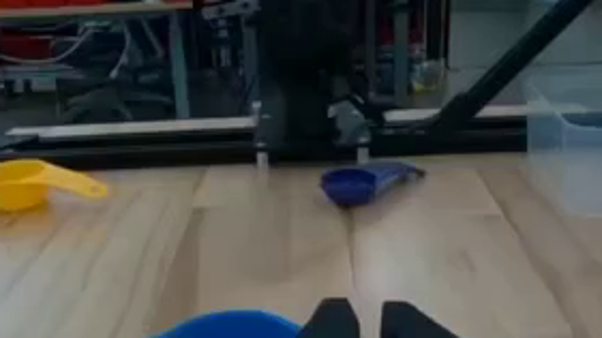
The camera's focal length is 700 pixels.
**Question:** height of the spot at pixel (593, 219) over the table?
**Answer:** 0.0 centimeters.

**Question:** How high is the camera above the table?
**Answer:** 25.7 centimeters.

